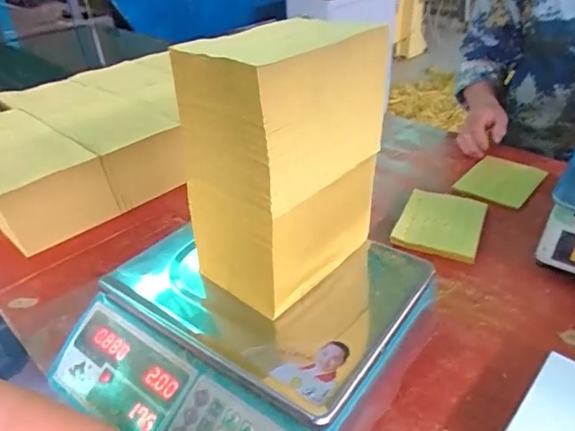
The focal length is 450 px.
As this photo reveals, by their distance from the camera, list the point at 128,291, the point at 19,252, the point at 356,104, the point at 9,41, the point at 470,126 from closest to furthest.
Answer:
1. the point at 356,104
2. the point at 128,291
3. the point at 19,252
4. the point at 470,126
5. the point at 9,41

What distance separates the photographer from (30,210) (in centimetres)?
73.2

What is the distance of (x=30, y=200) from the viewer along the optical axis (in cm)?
72.3

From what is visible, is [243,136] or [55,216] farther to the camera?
[55,216]

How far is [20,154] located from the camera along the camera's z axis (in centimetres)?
74.8

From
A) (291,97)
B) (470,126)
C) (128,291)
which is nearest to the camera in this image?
(291,97)

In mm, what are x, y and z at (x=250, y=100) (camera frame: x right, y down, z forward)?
(-28, -87, 342)

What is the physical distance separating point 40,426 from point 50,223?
0.525 m

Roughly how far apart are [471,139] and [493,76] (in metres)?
0.268

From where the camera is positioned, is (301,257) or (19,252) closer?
(301,257)

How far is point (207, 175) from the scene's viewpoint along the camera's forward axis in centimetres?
42.7

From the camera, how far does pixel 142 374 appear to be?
17.20 inches

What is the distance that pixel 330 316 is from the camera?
0.511 metres

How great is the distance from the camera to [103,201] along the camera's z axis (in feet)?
2.430

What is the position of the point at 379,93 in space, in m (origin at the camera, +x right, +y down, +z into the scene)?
(0.088, -0.117, 0.433)

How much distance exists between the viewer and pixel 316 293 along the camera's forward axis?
1.576 ft

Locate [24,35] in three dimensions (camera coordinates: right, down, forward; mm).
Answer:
(-1174, -803, 2024)

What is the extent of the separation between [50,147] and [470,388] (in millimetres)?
699

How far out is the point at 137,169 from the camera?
0.736 m

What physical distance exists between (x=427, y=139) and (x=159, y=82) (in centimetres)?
60.8

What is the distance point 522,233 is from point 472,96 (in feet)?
1.432

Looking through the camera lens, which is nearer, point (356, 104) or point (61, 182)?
point (356, 104)

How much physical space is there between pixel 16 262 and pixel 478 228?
70.3 cm
